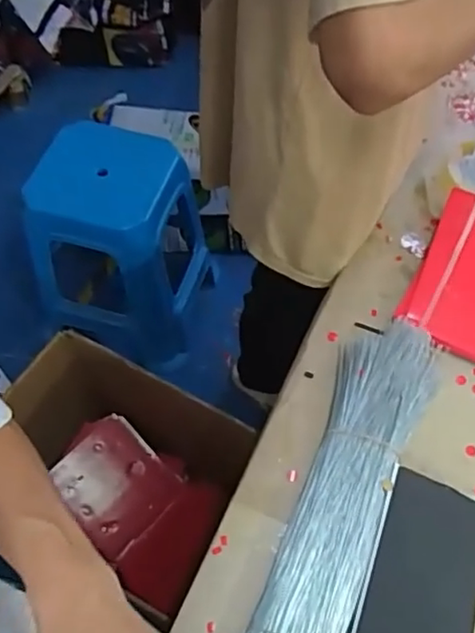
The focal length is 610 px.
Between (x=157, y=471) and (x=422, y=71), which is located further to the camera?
(x=157, y=471)

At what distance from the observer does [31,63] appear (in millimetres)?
2212

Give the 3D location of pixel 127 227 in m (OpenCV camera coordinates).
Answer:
(-0.230, -0.182, 1.317)

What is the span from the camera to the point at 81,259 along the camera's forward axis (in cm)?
182.4

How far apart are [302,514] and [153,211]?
0.850 m

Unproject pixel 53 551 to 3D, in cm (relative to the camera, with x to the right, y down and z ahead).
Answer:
(-9.9, 12.6, 31.9)

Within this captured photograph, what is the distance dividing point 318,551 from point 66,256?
1406mm

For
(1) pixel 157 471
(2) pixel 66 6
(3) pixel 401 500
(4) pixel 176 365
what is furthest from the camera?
(2) pixel 66 6

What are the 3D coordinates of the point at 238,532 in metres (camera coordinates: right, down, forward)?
(0.001, 0.242, 0.663)

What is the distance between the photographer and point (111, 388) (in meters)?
1.447

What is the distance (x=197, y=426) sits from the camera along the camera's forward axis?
54.68 inches

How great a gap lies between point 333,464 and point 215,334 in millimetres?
1009

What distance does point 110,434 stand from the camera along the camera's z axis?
131.7cm

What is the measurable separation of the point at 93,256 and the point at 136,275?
0.491 m

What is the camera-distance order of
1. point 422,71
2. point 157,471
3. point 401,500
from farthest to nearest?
point 157,471 > point 401,500 > point 422,71

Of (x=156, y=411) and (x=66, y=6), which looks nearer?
(x=156, y=411)

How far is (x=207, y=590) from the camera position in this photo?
0.635 metres

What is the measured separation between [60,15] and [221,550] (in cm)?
194.7

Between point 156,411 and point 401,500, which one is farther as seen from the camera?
point 156,411

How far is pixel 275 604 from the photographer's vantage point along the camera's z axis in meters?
0.588

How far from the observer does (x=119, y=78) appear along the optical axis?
7.758 feet

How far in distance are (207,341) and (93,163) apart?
21.10 inches

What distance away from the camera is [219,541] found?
659mm
